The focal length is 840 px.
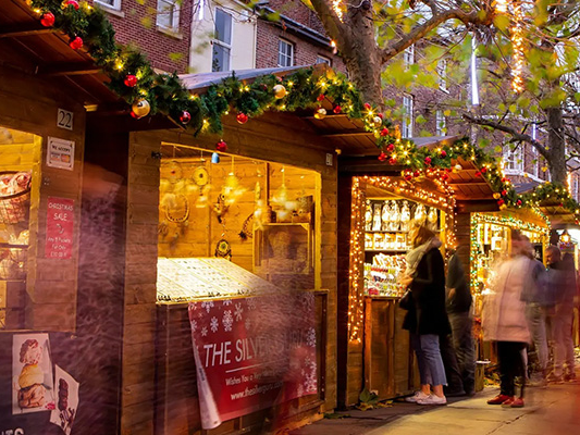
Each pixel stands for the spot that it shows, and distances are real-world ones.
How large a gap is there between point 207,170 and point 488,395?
4.37 meters

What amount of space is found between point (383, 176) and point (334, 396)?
244 cm

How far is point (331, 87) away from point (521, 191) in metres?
7.82

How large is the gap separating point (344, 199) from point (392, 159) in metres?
0.80

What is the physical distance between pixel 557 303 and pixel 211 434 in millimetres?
7103

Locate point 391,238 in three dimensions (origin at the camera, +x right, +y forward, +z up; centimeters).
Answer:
(150, 1239, -31)

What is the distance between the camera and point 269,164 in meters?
9.29

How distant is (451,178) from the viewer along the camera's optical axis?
1118cm

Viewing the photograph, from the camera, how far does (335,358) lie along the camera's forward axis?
8612mm

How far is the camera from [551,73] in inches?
535

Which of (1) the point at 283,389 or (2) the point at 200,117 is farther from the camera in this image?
(1) the point at 283,389

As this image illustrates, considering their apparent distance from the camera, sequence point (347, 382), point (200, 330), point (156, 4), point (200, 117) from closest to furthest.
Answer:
point (200, 117), point (200, 330), point (347, 382), point (156, 4)

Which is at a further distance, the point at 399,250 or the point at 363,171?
the point at 399,250

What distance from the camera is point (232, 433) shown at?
703 cm

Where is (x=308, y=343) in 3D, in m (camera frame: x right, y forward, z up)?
(0.18, 7.93, -1.19)

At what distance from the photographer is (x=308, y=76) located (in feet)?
23.2

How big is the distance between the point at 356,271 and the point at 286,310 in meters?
1.50

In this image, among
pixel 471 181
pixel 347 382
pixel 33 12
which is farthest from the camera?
pixel 471 181

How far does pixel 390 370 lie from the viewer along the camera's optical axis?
9.53 m

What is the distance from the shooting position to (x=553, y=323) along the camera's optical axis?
1224cm

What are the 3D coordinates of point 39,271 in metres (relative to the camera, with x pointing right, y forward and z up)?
(-1.62, 5.54, -0.35)

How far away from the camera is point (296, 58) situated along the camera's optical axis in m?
23.9

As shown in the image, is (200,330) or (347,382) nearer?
(200,330)
